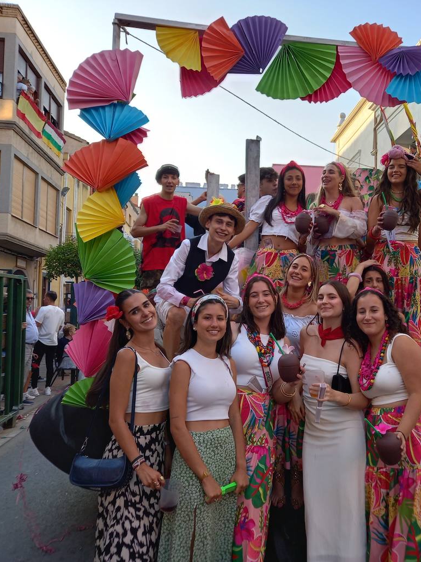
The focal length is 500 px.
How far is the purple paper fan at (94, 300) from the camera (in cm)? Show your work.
Endpoints: (84, 280), (84, 324)
Actual size ≈ 29.5 cm
Size in the image = 324 − 280 = 44 px
Depth = focal length × actual size ÷ size in the image = 500 × 29.5 ÷ 44 = 335.2 cm
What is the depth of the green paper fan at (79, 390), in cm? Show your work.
Endpoints: (86, 377), (80, 407)
Actual size ≈ 19.4 cm
Size in the image = √((86 − 80)² + (407 − 377)²) = 31 px
Depth = focal length × actual size ÷ size in the image = 500 × 19.4 ÷ 31 = 312.9 cm
